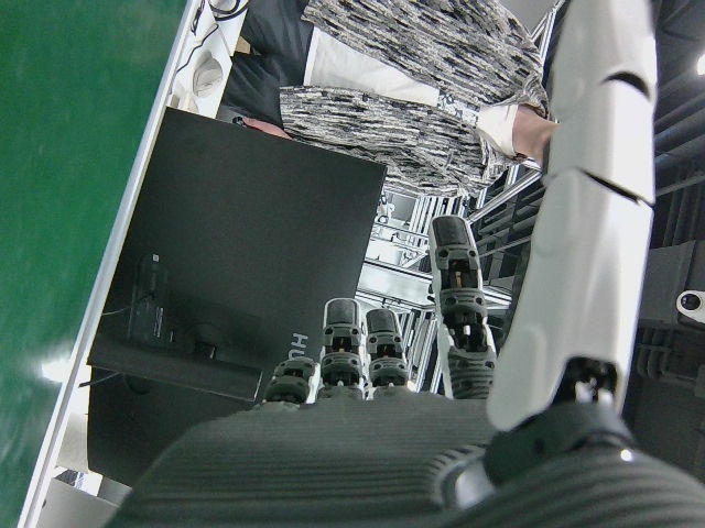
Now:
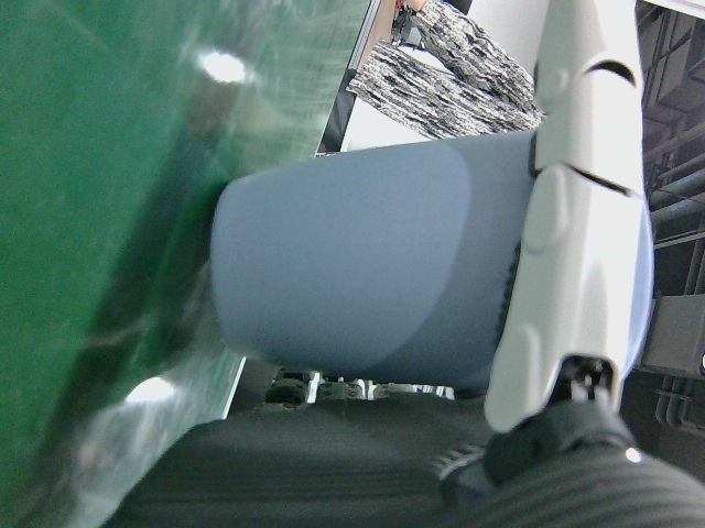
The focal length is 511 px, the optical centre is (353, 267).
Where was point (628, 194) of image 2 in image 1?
moved
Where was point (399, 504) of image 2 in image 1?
moved
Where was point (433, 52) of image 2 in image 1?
out of view
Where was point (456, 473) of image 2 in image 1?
on the gripper
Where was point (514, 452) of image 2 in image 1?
on the gripper
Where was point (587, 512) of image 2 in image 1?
on the gripper
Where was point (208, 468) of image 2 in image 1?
on the gripper
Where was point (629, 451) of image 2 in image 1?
on the gripper
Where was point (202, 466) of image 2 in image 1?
on the gripper
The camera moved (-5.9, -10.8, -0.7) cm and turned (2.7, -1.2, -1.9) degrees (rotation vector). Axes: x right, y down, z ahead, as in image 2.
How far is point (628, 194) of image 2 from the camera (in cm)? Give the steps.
Match in image 1: it moved, so can't triangulate
Depth by eye ≈ 9.3 cm
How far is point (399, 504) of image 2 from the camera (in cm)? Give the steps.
Match in image 1: it moved, so can't triangulate
Depth by eye ≈ 8.5 cm
